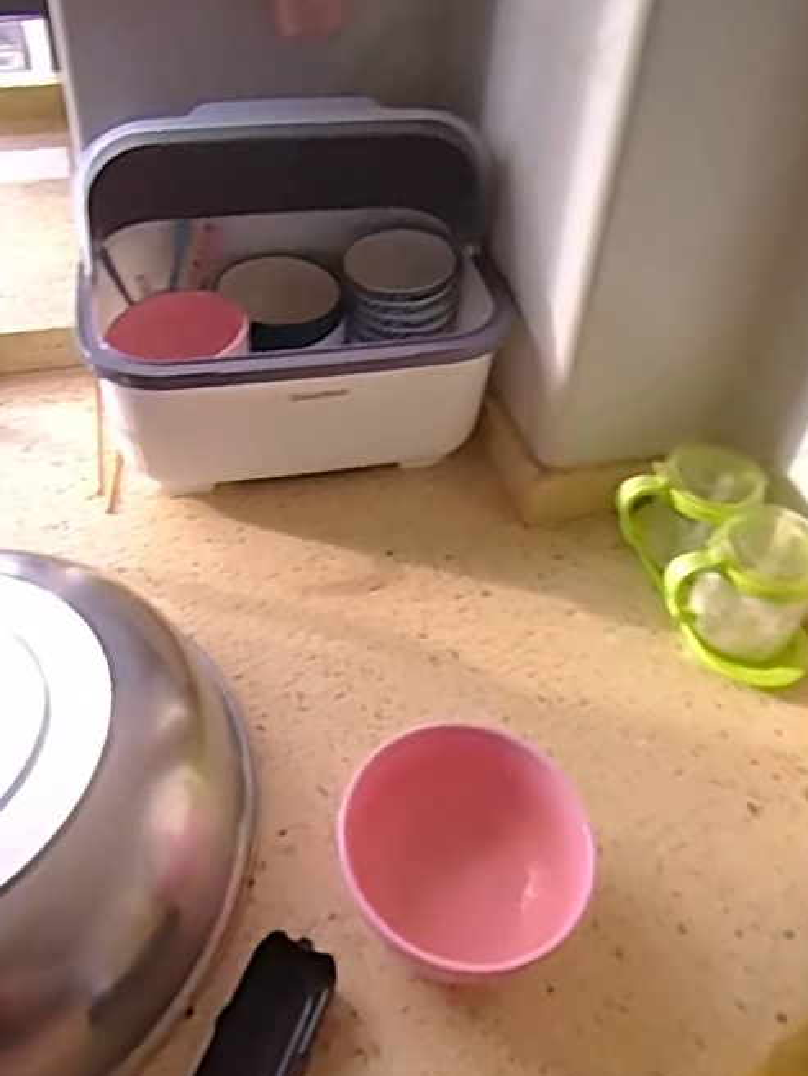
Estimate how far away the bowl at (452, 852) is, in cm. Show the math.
Edges: (338, 852), (595, 852)
True size ≈ 16.2 cm
Size in pixels = 595 - 338 = 257 px
Focal length ≈ 930 px
Depth = focal length × true size / size in pixels = 930 × 16.2 / 257 = 58.6 cm
